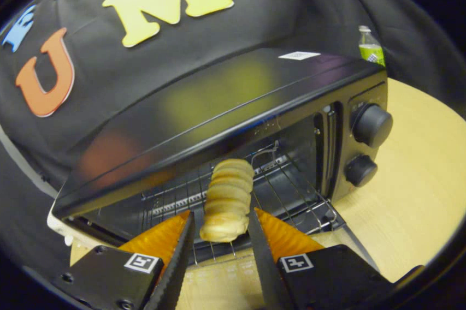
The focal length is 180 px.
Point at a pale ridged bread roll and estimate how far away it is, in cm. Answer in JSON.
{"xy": [228, 204], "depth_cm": 14.6}
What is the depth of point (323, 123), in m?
0.10
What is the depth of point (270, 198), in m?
0.21
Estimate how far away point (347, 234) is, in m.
0.14
